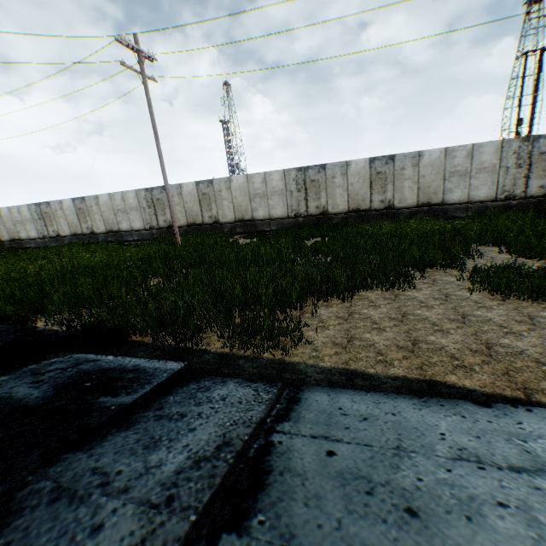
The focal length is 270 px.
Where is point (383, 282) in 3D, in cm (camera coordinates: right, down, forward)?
(259, 23, 639)

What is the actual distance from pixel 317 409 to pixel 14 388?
13.0 ft

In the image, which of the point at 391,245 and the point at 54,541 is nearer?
the point at 54,541

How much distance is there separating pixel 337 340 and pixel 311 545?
3338 mm

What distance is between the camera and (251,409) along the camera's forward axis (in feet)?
10.1

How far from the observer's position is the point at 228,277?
7.93 metres

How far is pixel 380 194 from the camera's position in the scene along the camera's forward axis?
15.5m

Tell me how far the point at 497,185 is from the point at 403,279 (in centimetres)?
1202

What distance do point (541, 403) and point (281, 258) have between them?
7491mm

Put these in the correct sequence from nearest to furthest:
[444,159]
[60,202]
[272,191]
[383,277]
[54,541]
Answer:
1. [54,541]
2. [383,277]
3. [444,159]
4. [272,191]
5. [60,202]

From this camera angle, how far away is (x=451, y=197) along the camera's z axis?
14648 mm

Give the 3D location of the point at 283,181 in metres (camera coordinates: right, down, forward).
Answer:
(0.65, -5.62, 16.72)

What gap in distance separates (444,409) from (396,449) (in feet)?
3.52

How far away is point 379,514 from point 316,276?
18.7 ft

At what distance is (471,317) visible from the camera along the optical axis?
4973 millimetres

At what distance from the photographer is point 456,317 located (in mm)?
5027

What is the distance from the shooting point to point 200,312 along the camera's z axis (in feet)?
17.9

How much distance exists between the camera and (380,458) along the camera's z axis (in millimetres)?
2230

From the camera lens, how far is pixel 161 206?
1950 centimetres

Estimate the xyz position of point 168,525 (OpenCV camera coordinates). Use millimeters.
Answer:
(-647, 1562, 1691)

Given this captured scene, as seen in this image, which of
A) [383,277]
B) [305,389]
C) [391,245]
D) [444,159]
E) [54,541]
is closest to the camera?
[54,541]

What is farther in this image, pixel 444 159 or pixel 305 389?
pixel 444 159

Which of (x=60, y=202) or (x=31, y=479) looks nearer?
(x=31, y=479)
